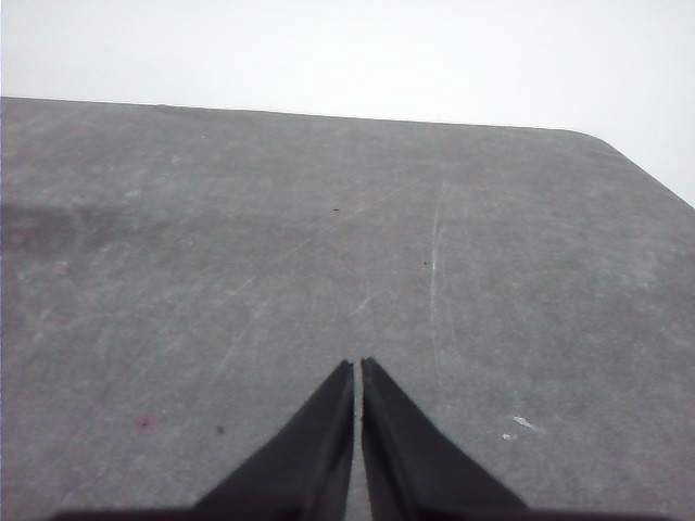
Query: What's the distance from my viewpoint to the point at 105,244 (mm)? Reply in plain English.
Result: 377 mm or so.
Query: How far back from the lens is the point at 637,346 (mm)? Reply in plain English.
Result: 322 mm from the camera.
Query: i need the depth for the point at 449,499
Answer in mm. Reply in plain English.
Result: It's roughly 69 mm from the lens.
Query: From the camera, how far is the point at 428,166 (mm)? Reply in plain English.
Result: The depth is 566 mm.
Query: Depth reading at the point at 581,468 (mm)? Reply in plain English.
Result: 241 mm or so.
Query: What's the distance to the point at 424,478 from the camera position (mm)? Reply in plain English.
Result: Around 74 mm.
